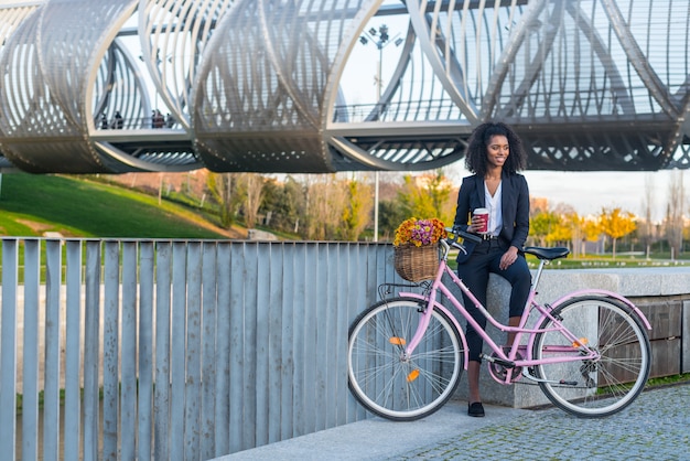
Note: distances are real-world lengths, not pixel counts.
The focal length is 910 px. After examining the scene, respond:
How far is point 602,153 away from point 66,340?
2927 centimetres

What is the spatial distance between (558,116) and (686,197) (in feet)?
129

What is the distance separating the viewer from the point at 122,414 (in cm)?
423

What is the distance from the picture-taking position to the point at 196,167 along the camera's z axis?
43.3 meters

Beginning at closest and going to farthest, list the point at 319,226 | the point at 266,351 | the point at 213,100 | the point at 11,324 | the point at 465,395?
the point at 11,324, the point at 266,351, the point at 465,395, the point at 213,100, the point at 319,226

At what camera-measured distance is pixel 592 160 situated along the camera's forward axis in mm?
31969

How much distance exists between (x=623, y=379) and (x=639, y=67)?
23801 mm

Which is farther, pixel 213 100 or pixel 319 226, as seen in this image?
pixel 319 226

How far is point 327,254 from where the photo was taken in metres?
5.21

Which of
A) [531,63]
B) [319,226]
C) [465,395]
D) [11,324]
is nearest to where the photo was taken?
[11,324]

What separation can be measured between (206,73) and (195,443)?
105 feet

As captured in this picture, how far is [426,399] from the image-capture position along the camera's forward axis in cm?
575

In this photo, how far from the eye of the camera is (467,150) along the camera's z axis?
5.30 m

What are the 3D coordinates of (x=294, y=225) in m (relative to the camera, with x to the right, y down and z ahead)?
(-3.05, -0.30, 55.06)

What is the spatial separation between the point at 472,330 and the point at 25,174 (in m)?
54.9

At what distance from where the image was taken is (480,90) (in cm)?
3167

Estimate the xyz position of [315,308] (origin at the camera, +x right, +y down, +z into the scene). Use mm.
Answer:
(-165, 438, 5109)

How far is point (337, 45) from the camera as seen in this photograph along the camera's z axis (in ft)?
106

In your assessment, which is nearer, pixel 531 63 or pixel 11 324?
pixel 11 324

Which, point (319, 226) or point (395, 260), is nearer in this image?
point (395, 260)

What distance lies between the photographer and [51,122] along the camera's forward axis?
40531 millimetres

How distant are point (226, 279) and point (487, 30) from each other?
33.5 metres

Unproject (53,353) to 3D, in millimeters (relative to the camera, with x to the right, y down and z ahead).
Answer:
(-1276, 538, 3965)
